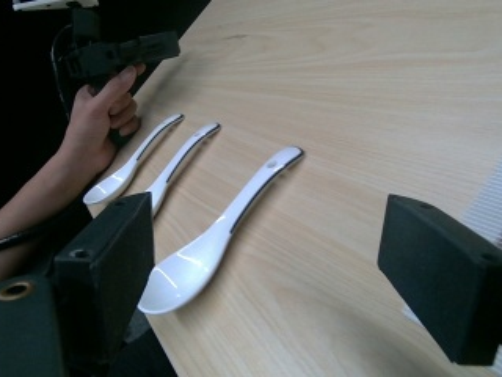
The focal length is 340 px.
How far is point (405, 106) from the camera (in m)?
0.184
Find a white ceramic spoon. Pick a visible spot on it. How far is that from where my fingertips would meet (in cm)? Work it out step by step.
Where the fingertips would meet: at (260, 208), depth: about 11.2 cm
White ceramic spoon: at (105, 192), depth: about 34.1 cm
Forward = object depth - fingertip depth = 34.1 - 11.2 = 22.9 cm
Right of the fingertips: about -13.6 cm
Down from the fingertips: about -0.2 cm
Total distance = sqrt(forward^2 + right^2 + down^2) = sqrt(22.9^2 + (-13.6)^2 + (-0.2)^2) = 26.6 cm
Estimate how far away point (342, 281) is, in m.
0.153
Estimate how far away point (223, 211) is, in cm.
23.4
